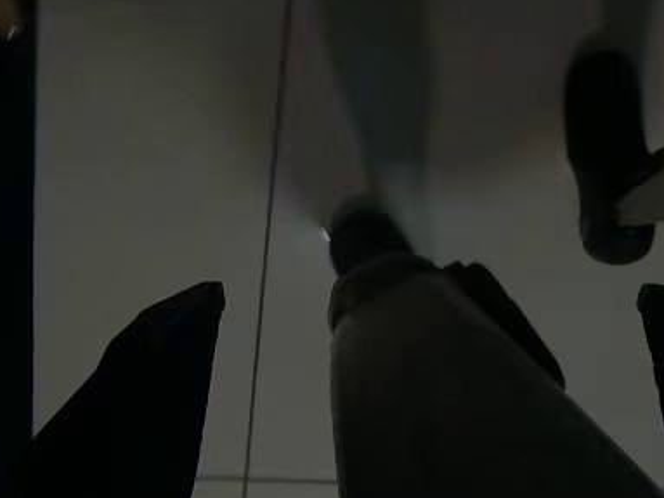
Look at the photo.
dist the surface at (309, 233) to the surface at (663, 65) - 32 cm
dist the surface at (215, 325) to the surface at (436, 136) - 48 cm
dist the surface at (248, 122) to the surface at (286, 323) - 17 cm
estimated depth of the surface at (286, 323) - 61 cm
